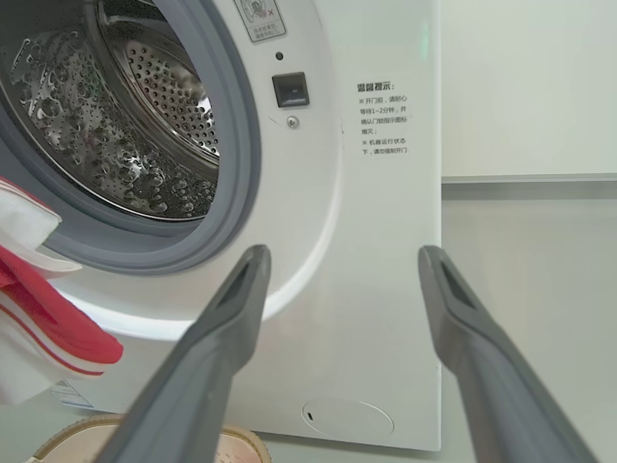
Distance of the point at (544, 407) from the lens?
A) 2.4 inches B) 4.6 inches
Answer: A) 2.4 inches
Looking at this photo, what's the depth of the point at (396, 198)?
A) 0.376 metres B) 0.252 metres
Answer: B) 0.252 metres
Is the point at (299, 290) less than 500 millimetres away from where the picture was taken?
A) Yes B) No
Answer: A) Yes
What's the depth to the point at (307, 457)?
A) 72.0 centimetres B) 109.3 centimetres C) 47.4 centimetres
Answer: C) 47.4 centimetres
